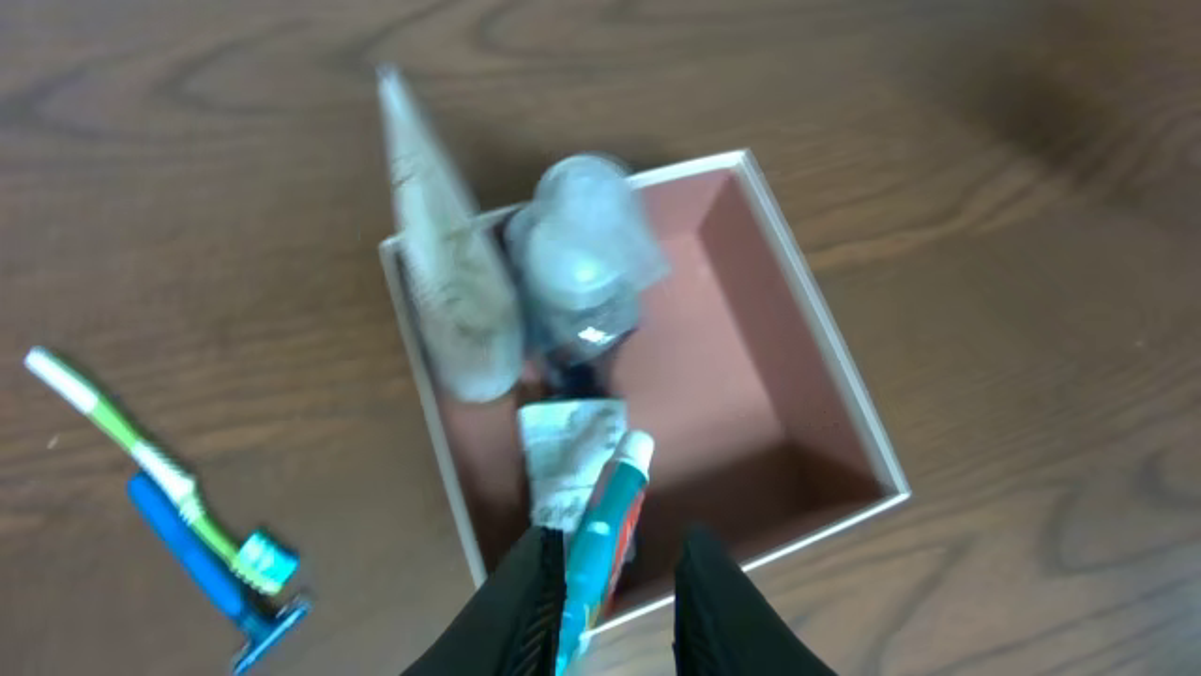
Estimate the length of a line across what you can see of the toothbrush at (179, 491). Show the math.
True span ≈ 18.4 cm
Endpoints: (25, 359), (284, 582)
Span in pixels = √((284 − 25)² + (582 − 359)²) = 342 px
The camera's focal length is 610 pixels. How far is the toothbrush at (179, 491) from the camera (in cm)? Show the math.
Distance = focal length × true span ÷ span in pixels = 610 × 18.4 ÷ 342 = 32.8 cm
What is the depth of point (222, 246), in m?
0.360
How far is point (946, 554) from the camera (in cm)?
36.1
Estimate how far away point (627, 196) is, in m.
0.220
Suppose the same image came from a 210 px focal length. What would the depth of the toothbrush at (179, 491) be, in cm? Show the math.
Distance = focal length × true span ÷ span in pixels = 210 × 18.4 ÷ 342 = 11.3 cm
